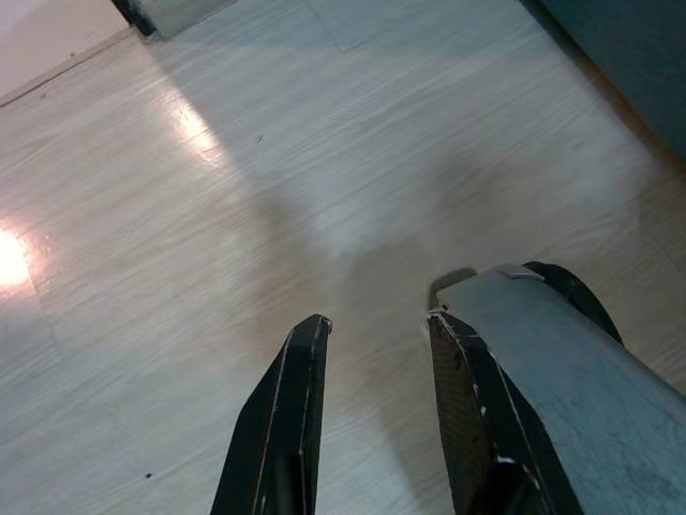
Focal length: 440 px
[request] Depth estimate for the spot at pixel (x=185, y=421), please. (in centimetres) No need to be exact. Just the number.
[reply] 51
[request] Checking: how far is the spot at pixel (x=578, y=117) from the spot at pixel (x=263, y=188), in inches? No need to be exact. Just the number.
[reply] 16
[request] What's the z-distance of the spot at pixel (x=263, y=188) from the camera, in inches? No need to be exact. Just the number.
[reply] 22
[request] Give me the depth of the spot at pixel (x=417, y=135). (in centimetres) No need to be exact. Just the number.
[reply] 55
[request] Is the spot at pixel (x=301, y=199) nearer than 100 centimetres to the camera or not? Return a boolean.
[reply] True
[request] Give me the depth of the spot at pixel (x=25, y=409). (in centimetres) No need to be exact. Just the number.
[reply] 51
